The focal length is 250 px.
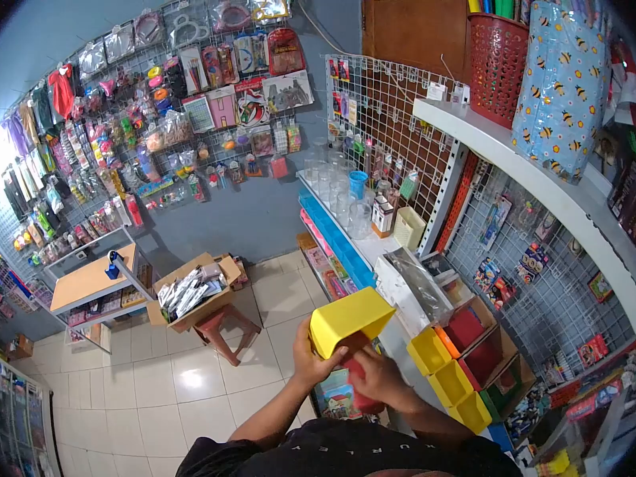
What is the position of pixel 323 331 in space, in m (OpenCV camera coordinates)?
(0.009, 0.157, 0.395)

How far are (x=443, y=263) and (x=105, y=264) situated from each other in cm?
181.4

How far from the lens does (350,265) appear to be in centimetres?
119.4

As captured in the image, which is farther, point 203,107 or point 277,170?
point 277,170

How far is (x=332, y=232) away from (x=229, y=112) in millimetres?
873

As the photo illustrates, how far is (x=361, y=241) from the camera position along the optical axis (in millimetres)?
1112

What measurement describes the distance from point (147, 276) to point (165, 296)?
445mm

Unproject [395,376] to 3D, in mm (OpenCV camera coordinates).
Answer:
(146, 257, 391)

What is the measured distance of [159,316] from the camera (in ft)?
3.258

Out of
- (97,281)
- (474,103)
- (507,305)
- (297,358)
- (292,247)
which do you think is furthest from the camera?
(292,247)

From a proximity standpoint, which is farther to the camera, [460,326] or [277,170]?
[277,170]

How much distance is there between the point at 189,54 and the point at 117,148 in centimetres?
62.4

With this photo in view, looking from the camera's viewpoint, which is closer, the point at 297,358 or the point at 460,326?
the point at 297,358

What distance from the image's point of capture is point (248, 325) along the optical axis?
62.91 inches

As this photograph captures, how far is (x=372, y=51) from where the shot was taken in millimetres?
1046

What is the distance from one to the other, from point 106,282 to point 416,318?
1.562 m

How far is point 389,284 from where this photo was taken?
2.929 ft

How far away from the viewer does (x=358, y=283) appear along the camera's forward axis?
45.44 inches

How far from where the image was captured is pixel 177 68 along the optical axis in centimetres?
82.0

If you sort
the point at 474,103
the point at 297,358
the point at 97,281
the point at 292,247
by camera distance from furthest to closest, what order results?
the point at 292,247, the point at 97,281, the point at 474,103, the point at 297,358

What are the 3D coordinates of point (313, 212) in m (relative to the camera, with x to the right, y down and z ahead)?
(-0.025, -0.160, 1.478)

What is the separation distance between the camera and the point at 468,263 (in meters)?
0.957

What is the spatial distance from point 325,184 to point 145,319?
1822mm
